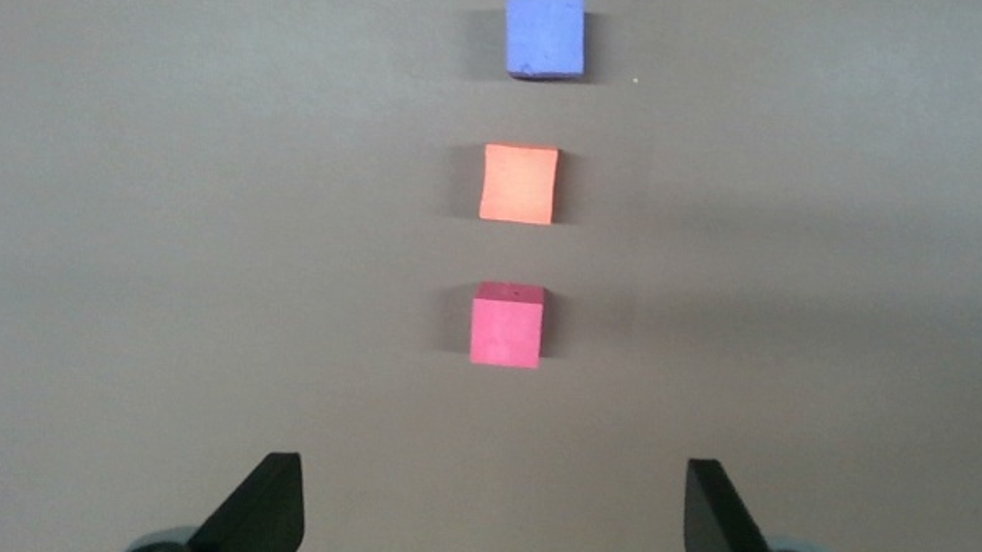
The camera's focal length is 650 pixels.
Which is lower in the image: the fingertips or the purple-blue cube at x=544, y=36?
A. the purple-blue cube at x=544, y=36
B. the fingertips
B
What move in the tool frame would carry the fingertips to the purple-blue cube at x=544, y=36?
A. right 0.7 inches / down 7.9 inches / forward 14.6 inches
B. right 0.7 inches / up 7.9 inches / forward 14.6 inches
B
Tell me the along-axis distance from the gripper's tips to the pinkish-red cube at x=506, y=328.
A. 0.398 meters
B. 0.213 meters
A
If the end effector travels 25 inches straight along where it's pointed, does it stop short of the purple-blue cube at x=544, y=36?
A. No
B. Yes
A
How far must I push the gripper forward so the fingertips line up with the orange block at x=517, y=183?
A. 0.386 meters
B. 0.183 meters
A
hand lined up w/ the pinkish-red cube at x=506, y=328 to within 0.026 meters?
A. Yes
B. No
B
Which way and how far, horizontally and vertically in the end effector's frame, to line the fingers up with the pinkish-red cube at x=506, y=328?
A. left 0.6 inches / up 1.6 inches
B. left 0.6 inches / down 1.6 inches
B
